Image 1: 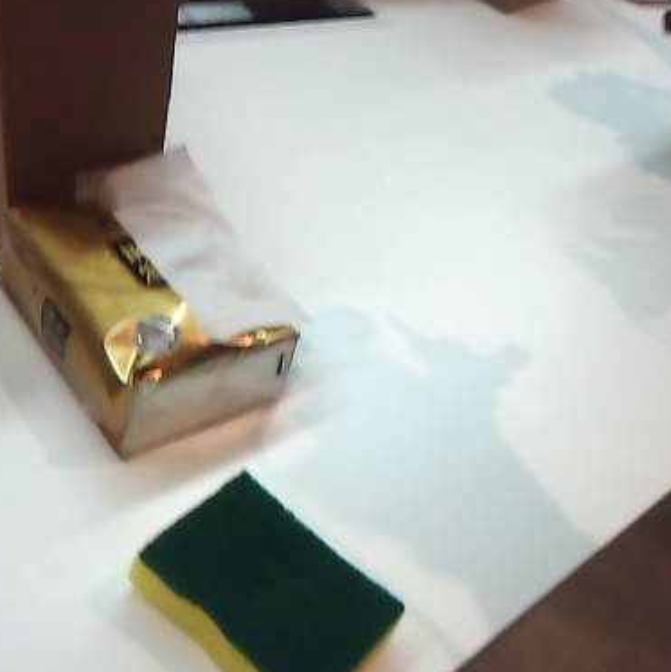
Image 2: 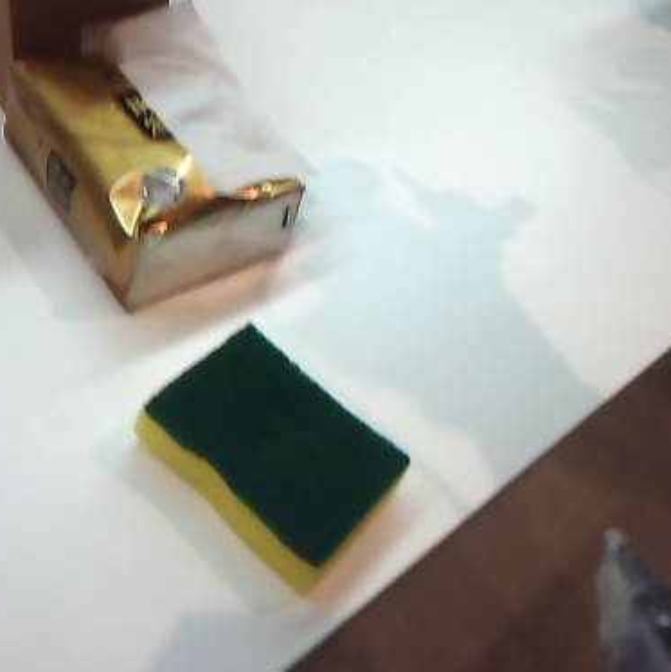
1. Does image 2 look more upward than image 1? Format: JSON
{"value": "no"}
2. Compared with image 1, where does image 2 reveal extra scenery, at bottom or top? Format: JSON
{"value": "bottom"}
